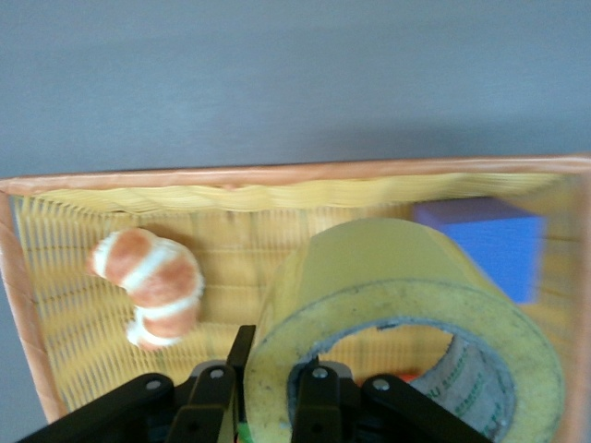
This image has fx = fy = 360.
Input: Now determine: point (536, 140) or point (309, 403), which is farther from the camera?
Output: Point (536, 140).
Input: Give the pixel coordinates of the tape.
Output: (388, 268)
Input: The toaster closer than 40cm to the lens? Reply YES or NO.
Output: I can't see the toaster here.
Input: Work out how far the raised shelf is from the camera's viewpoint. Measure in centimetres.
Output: The camera can't see the raised shelf from here.
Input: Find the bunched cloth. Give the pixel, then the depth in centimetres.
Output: I can't spot any bunched cloth.
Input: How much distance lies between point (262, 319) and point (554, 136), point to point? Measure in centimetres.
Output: About 27.2cm.
